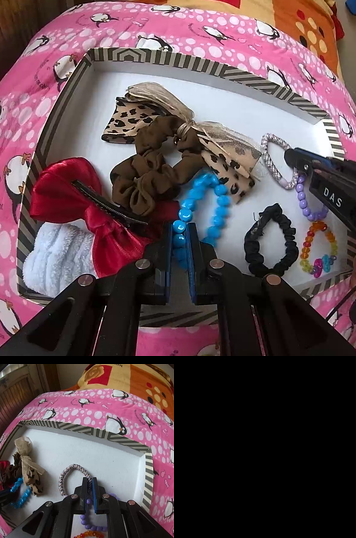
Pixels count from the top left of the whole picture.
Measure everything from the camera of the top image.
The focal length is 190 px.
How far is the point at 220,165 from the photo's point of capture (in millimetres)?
143

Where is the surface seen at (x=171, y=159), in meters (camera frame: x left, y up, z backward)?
(0.005, 0.016, -0.154)

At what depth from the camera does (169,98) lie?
0.137 meters

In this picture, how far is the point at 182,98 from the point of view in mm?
180

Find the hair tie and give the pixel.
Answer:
(270, 241)

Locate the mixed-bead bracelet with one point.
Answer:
(319, 247)

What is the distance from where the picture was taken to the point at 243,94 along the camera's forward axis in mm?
200

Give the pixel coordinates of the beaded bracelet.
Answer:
(210,205)

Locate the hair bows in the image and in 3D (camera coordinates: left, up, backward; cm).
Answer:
[131,121], at (4.0, 5.0, -15.5)

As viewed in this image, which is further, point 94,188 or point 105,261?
point 94,188

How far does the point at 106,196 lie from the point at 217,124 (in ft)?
0.331

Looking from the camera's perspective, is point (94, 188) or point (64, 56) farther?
point (64, 56)

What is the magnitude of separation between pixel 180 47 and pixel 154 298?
0.881ft

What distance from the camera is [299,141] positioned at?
0.662 ft

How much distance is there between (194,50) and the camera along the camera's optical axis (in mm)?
209

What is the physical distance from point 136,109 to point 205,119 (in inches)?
2.66

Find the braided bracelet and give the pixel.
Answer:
(273,157)

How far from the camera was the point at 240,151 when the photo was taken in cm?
13.0

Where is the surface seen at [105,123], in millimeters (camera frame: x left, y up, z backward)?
(65, 49, -153)

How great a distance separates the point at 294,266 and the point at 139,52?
26.7cm

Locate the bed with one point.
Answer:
(0, 115)

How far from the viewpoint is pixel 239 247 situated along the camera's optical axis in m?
0.141
